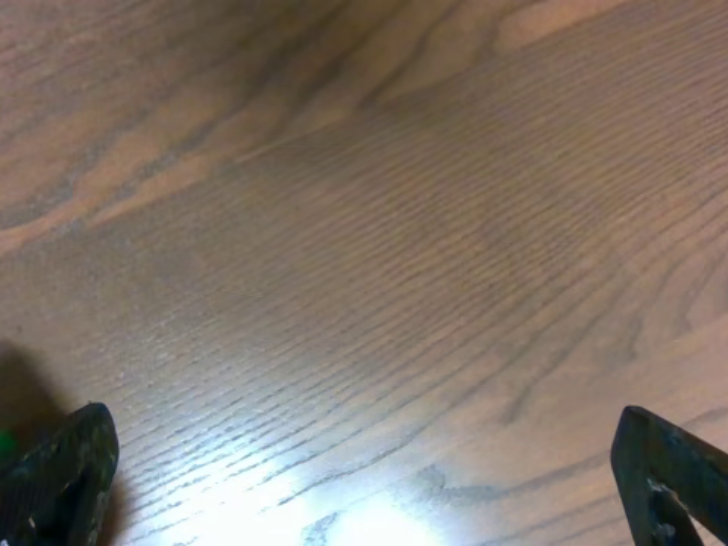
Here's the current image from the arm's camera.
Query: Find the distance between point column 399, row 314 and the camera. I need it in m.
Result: 0.252 m
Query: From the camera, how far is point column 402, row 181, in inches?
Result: 9.9 in
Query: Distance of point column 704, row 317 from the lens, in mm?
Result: 273 mm
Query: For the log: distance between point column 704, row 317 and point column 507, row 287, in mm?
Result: 117 mm
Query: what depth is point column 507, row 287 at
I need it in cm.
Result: 25.9 cm
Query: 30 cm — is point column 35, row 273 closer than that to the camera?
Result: Yes
